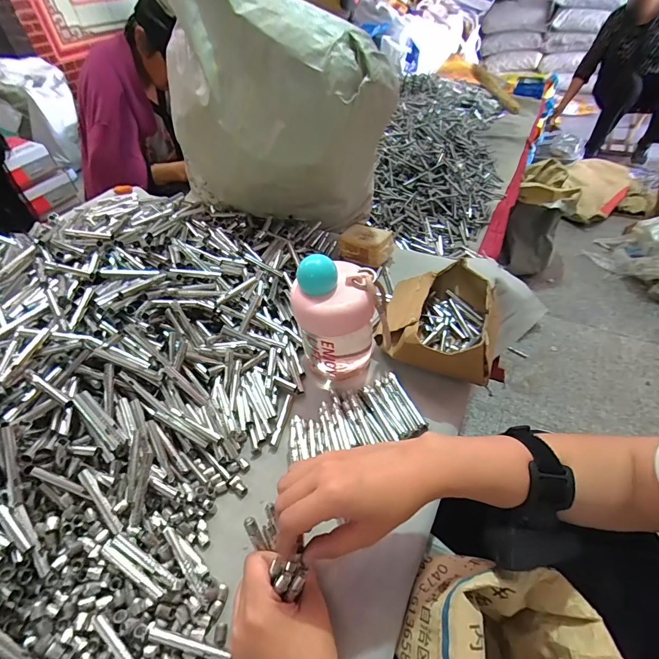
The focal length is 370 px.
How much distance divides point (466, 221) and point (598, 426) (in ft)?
2.417

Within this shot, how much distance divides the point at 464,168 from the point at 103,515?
1.318 m

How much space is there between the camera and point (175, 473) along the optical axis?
0.384 meters

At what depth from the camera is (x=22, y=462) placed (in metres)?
0.325

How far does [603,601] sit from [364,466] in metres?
0.255

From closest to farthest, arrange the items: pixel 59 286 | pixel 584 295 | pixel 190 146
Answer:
pixel 59 286 → pixel 190 146 → pixel 584 295

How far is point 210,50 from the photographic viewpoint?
1.670ft

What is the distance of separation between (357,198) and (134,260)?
1.357 feet

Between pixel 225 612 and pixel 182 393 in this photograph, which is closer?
pixel 225 612

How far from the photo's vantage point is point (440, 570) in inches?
13.05

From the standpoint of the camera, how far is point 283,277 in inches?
22.68

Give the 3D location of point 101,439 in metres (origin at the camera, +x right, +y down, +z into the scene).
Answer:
(-0.224, 0.108, 0.366)

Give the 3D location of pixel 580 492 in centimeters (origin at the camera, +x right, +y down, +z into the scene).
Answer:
(19.8, 12.9, 29.4)

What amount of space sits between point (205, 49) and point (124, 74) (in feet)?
2.620

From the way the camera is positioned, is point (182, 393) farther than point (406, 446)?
Yes

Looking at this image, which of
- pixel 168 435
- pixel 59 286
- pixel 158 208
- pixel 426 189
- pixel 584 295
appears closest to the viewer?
pixel 168 435

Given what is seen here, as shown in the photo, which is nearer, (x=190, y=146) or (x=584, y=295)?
(x=190, y=146)

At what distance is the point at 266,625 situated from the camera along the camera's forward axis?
26.1cm

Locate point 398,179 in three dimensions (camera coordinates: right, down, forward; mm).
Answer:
(192, -416, 1037)

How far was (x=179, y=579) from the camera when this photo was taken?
0.320 m

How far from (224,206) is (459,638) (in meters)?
0.708

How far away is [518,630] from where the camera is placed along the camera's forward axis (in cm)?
34.2

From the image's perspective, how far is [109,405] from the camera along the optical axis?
1.285 ft
